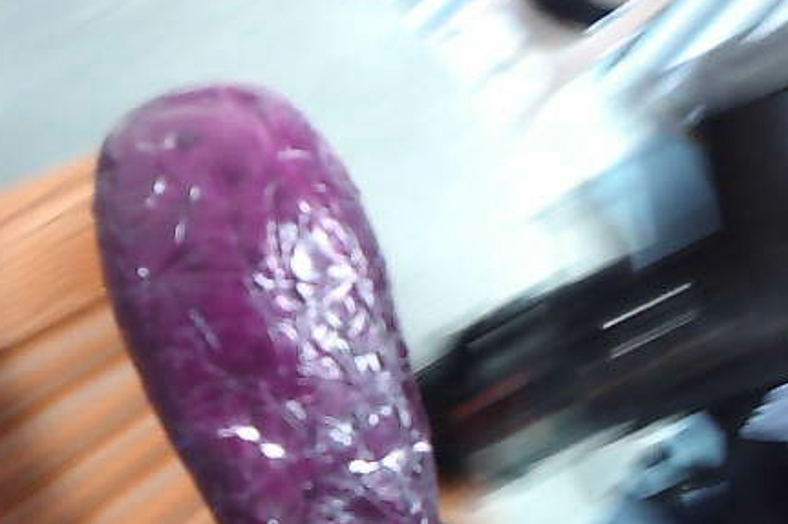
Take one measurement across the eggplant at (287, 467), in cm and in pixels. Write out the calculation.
True size ≈ 3.1 cm
Edges: (203, 499), (424, 416)
Size in pixels = √((424 − 203)² + (499 − 416)²) = 236 px
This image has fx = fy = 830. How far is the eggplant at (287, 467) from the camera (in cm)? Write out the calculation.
Depth = focal length × true size ÷ size in pixels = 830 × 3.1 ÷ 236 = 10.9 cm
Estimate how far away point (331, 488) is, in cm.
10.5
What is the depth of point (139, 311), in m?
0.10
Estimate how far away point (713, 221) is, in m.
0.23
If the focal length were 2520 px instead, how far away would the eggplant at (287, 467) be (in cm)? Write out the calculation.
Depth = focal length × true size ÷ size in pixels = 2520 × 3.1 ÷ 236 = 33.1 cm
